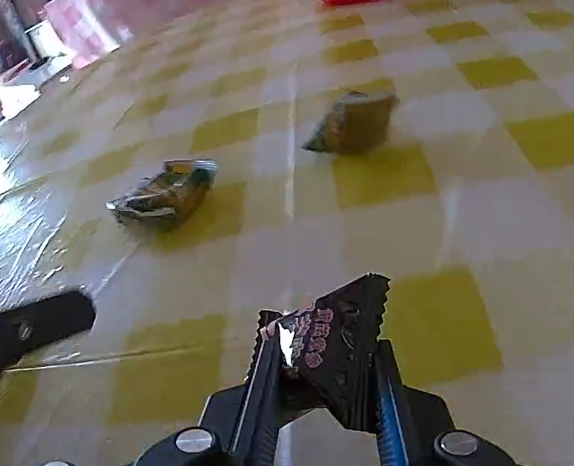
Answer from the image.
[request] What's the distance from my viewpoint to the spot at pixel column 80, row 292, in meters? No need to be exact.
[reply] 0.18 meters.
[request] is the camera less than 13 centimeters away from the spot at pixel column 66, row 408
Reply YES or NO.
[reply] NO.
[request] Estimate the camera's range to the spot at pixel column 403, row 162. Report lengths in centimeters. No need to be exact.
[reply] 27 centimeters.
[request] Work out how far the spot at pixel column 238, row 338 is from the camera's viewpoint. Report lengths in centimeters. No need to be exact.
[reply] 20 centimeters.
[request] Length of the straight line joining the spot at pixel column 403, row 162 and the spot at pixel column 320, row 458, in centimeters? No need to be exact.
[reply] 18 centimeters.
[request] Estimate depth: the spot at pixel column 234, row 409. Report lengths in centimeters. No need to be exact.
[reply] 9 centimeters.
